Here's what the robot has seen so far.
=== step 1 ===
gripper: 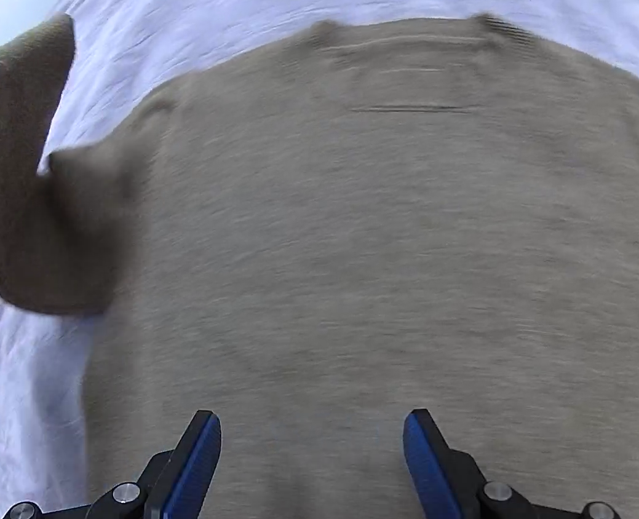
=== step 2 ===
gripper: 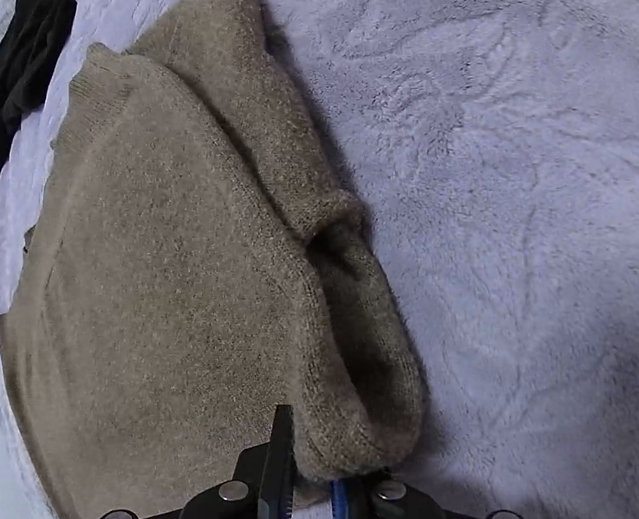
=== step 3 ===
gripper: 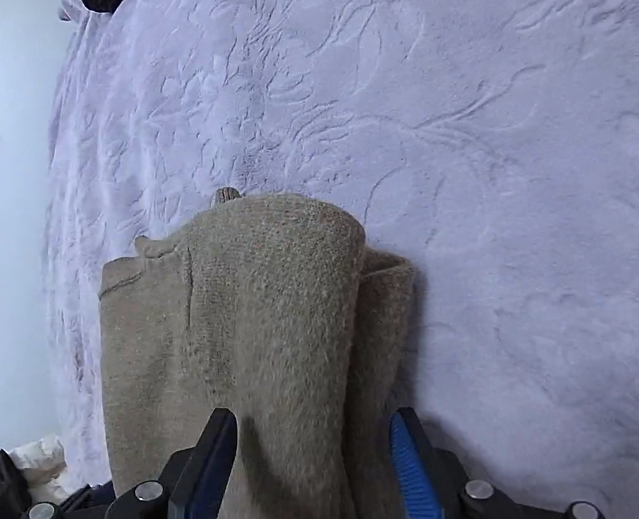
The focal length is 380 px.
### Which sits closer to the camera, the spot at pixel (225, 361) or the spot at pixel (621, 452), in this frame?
the spot at pixel (621, 452)

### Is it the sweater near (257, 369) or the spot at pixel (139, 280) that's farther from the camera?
the spot at pixel (139, 280)

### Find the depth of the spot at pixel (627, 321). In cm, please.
8.1 centimeters

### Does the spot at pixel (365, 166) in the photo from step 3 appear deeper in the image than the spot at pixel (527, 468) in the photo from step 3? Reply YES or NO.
YES

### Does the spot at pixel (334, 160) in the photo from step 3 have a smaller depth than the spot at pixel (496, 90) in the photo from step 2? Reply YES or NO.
NO

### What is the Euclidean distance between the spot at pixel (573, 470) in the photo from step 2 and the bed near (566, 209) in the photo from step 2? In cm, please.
6.0 centimeters

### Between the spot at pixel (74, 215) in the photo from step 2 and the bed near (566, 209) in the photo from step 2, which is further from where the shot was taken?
the spot at pixel (74, 215) in the photo from step 2

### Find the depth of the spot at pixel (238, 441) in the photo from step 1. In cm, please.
18.7 centimeters

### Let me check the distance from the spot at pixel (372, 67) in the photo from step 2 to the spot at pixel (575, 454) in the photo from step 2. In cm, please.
11.7 centimeters

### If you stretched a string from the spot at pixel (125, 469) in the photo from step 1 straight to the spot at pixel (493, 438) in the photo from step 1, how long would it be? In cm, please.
22.5 centimeters

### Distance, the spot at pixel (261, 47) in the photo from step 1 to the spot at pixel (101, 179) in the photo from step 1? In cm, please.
16.7 centimeters

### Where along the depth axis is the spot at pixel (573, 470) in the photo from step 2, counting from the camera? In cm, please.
6.3 centimeters

